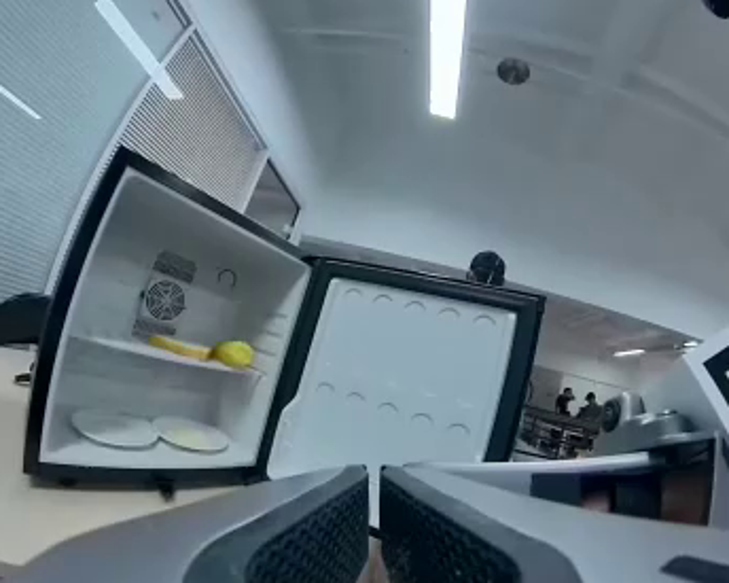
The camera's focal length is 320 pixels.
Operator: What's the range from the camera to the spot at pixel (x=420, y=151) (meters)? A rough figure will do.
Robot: Close to 2.93 metres.
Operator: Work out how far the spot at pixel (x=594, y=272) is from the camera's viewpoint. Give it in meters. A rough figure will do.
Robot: About 2.44 metres.
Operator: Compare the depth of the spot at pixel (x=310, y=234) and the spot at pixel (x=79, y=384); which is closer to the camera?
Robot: Looks like the spot at pixel (x=79, y=384).
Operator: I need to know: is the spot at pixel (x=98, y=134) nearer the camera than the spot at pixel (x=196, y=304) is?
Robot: No.
